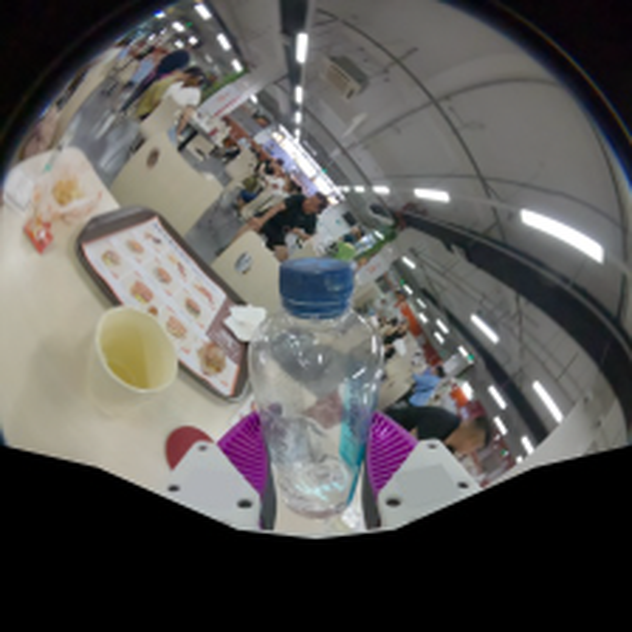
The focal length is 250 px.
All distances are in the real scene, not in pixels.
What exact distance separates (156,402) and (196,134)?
3.03 metres

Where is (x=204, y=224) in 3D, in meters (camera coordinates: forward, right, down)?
(2.534, -1.323, -1.057)

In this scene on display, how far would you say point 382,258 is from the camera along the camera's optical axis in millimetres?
6478

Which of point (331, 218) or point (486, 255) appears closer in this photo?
point (486, 255)

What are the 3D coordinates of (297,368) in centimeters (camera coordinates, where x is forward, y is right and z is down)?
(8.1, -0.7, 1.8)

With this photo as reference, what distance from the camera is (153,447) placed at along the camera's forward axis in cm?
20.4

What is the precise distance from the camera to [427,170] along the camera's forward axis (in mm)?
3548

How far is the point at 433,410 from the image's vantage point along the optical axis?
1217 millimetres

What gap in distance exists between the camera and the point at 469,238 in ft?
11.83

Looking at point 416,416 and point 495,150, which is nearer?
point 416,416

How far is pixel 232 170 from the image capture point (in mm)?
2967

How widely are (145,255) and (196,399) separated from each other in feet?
0.92

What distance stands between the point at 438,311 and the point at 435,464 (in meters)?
7.72

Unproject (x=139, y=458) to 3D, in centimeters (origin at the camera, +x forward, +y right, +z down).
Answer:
(17.7, -19.6, 15.8)

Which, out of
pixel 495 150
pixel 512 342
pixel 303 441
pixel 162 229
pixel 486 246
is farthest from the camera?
pixel 512 342

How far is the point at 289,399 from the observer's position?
83mm

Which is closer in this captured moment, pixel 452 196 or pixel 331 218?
pixel 452 196

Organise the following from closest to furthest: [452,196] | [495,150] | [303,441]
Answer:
1. [303,441]
2. [495,150]
3. [452,196]

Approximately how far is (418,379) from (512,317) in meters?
2.39

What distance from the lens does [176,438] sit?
0.24 metres

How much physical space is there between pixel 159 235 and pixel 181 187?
0.794ft

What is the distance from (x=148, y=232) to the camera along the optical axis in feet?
1.32

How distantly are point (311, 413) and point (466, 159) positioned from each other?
3.84 metres
